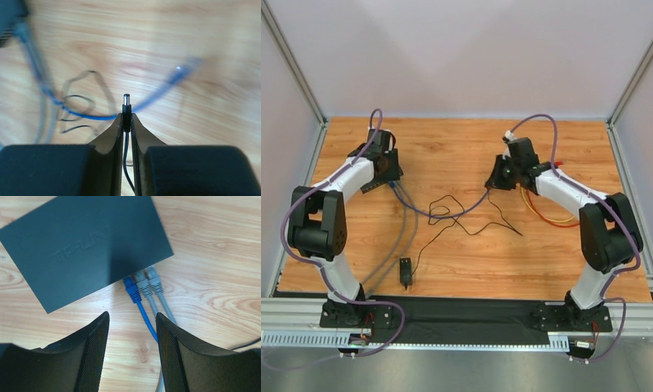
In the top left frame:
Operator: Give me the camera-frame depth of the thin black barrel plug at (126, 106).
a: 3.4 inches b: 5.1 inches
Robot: b
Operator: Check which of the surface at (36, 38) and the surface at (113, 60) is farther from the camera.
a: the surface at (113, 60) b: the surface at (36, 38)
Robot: b
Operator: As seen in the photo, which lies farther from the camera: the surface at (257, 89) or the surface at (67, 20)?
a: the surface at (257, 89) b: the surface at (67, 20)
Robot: b
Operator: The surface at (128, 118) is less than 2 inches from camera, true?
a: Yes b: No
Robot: b
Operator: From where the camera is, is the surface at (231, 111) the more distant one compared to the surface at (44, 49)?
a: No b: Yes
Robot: a
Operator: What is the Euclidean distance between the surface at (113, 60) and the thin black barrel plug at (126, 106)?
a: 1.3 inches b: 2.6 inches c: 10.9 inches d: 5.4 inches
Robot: d
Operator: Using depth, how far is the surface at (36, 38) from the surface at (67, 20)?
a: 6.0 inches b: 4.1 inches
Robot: b
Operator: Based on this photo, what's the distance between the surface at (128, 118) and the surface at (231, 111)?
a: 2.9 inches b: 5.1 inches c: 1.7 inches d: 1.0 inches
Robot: b
